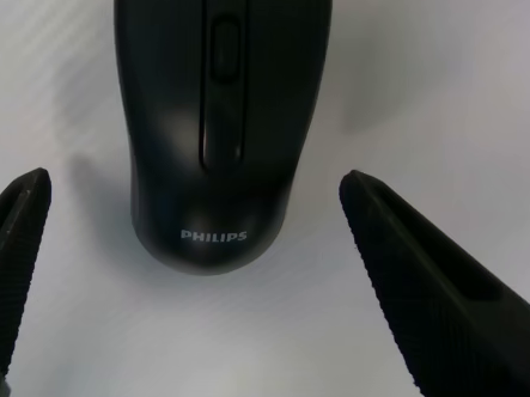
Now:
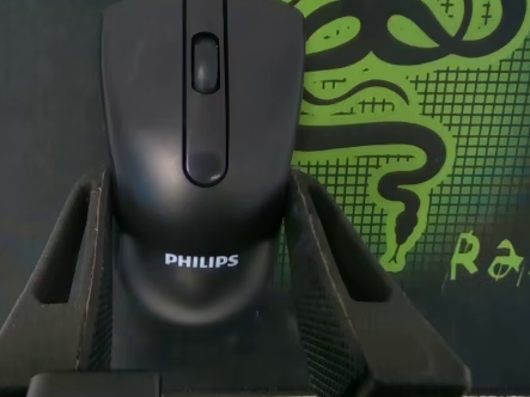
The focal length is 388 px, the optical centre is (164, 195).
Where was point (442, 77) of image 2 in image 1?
out of view
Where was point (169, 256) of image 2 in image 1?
moved
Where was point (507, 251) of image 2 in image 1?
out of view
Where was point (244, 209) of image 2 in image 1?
moved
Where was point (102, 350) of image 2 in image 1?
on the gripper
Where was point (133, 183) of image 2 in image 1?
moved
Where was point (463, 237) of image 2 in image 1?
out of view
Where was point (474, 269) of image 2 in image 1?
out of view
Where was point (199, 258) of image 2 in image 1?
moved
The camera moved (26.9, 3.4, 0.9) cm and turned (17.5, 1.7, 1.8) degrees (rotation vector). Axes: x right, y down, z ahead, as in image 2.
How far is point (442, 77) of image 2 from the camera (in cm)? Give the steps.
Same point in image 1: out of view, so can't triangulate
Depth by eye ~ 13.3 cm
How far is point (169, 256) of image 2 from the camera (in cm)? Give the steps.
Same point in image 1: it moved, so can't triangulate
Depth by eye ~ 10.8 cm
